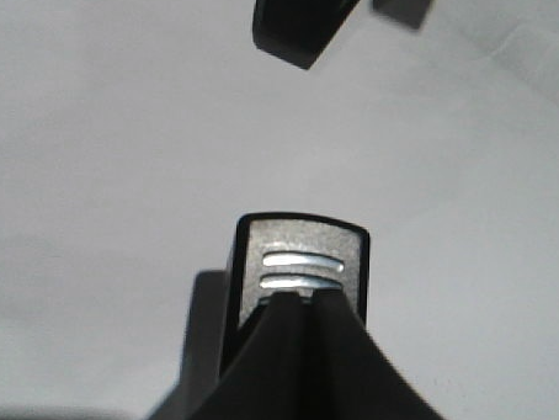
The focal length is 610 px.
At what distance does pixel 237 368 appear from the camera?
0.089 metres

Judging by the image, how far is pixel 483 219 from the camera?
0.732 ft

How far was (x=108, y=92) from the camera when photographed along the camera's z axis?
8.08 inches

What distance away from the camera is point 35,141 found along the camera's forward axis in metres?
0.193

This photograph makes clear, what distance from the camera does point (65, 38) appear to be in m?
0.211

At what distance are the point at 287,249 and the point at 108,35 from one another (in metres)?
0.133

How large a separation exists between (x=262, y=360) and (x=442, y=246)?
138 millimetres

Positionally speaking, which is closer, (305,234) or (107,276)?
(305,234)

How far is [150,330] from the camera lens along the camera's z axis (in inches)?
6.97

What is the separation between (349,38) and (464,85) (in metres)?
0.052

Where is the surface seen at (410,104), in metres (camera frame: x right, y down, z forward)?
(0.051, -0.042, 0.235)

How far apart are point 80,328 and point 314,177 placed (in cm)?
8.9

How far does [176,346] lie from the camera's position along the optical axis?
0.178 m

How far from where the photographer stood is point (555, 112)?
0.252 m

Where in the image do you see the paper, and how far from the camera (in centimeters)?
[480, 158], 23.4 centimeters

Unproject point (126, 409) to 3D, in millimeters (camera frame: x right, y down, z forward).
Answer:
(-41, 54, 170)

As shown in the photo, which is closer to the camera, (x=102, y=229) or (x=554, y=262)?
(x=102, y=229)

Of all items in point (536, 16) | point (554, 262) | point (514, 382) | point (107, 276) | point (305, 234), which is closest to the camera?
point (305, 234)
